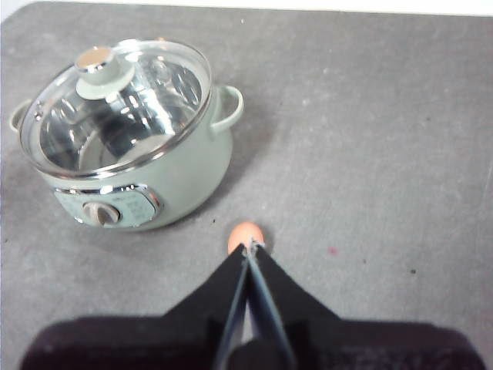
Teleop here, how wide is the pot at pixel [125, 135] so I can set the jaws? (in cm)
Approx. 23.1 cm
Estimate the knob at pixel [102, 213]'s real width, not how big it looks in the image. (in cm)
Approx. 3.8 cm
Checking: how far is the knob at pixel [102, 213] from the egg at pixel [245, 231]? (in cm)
Approx. 16.2 cm
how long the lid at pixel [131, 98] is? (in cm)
Approx. 23.9 cm
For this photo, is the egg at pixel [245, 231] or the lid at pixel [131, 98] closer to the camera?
The egg
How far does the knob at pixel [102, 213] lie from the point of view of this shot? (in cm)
Approx. 38.9 cm
